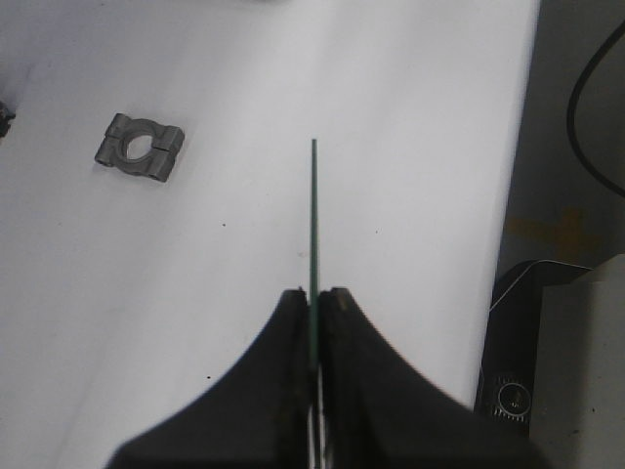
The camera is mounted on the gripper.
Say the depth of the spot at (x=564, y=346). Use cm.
67.4
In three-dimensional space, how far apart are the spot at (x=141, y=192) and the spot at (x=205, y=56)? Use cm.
11.1
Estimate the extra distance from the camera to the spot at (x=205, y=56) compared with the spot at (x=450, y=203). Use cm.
6.0
